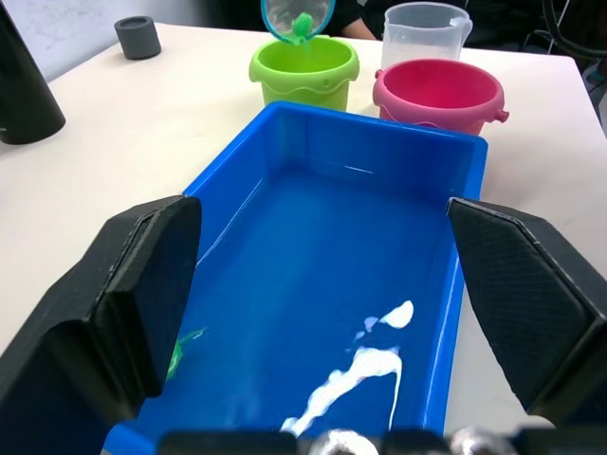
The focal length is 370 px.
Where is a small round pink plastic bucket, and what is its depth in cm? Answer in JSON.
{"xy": [453, 95], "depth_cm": 40.2}
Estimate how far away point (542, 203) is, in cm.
32.3
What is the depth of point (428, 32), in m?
0.404
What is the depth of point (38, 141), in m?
0.477
